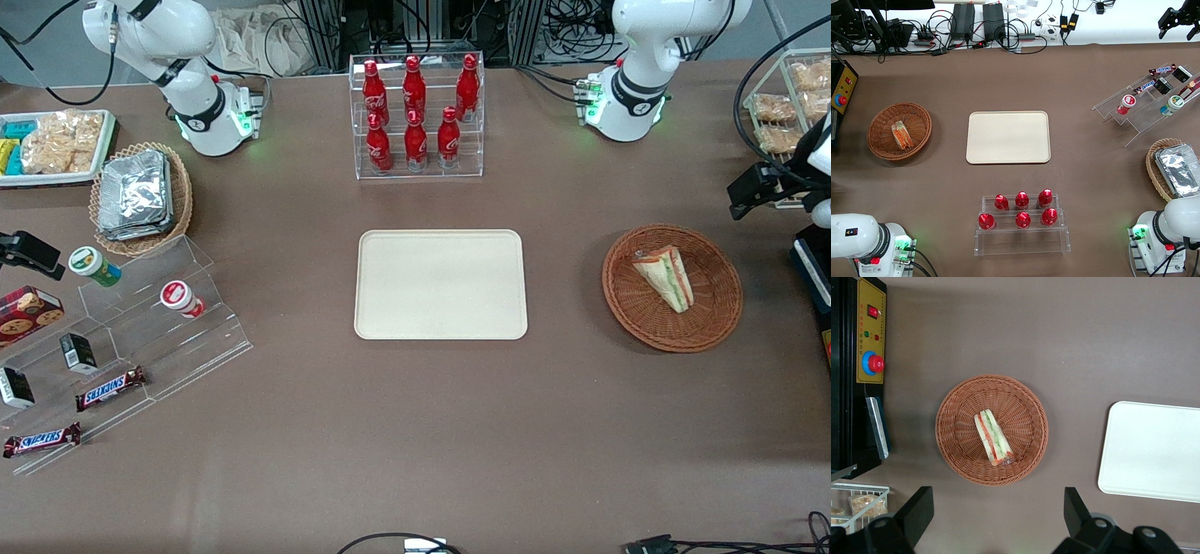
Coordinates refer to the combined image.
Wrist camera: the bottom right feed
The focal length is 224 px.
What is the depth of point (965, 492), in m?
0.666
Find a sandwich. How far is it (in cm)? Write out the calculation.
Location: (995, 437)
Endpoints: (983, 443), (1003, 433)
Size in pixels = sqrt((1003 - 983)^2 + (443 - 433)^2) = 22 px
Physical size: about 5.3 cm
Depth = focal length * physical size / size in pixels = 224 * 5.3 / 22 = 54.0 cm
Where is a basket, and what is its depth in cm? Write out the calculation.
Location: (955, 450)
Endpoints: (935, 430), (1048, 430)
Size in pixels = 1048 - 935 = 113 px
Physical size: about 29.0 cm
Depth = focal length * physical size / size in pixels = 224 * 29.0 / 113 = 57.5 cm
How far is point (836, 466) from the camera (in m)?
0.497
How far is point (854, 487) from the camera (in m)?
0.662
